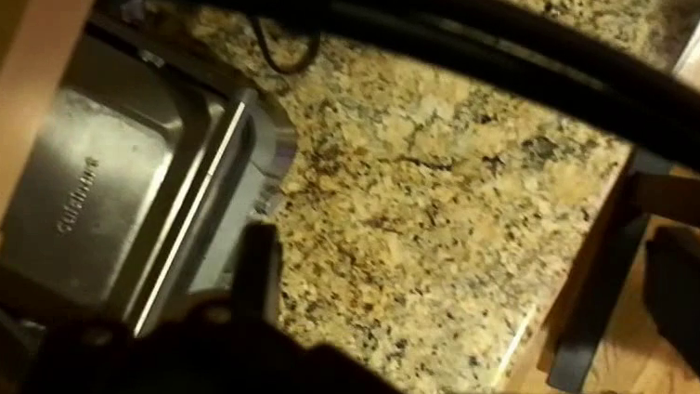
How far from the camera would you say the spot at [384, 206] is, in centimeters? Maybe 80.5 cm.
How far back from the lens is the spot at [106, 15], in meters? 0.708 m, roughly.
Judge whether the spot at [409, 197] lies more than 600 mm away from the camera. yes
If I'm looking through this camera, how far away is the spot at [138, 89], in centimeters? The camera is 66.7 cm from the spot at [138, 89].
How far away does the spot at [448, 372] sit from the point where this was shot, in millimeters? Somewhere near 803 mm.
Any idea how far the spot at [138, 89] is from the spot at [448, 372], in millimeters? Around 470 mm, point to point.
